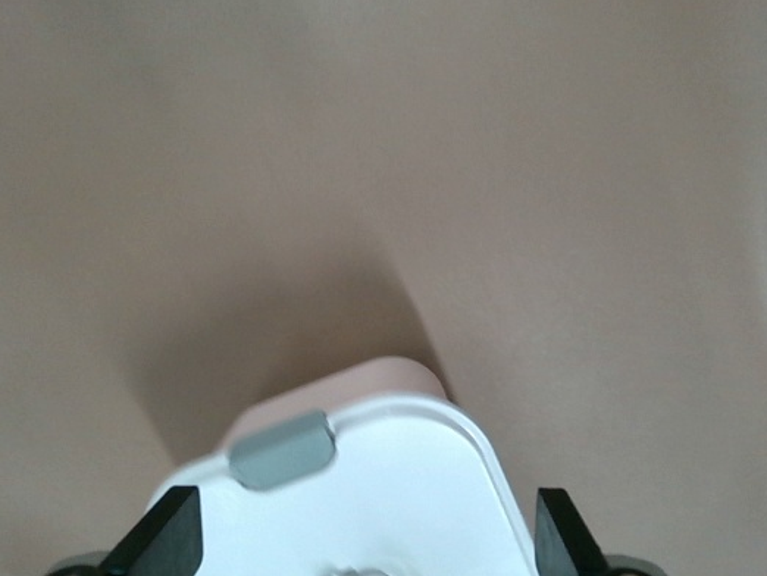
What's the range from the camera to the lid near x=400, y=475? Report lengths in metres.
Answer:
0.352
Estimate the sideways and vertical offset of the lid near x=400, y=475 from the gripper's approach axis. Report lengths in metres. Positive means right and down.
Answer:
[0.008, 0.060]
